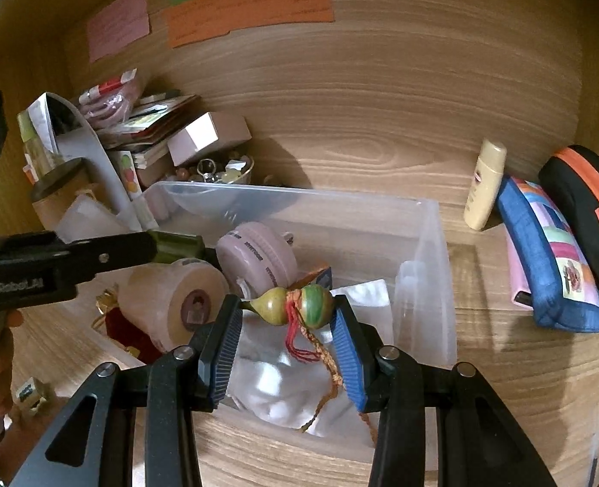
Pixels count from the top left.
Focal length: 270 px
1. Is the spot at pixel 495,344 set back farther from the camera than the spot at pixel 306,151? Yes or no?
No
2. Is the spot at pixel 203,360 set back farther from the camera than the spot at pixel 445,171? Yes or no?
No
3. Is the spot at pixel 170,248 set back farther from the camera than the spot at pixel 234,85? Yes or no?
No
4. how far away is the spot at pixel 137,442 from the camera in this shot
98 mm
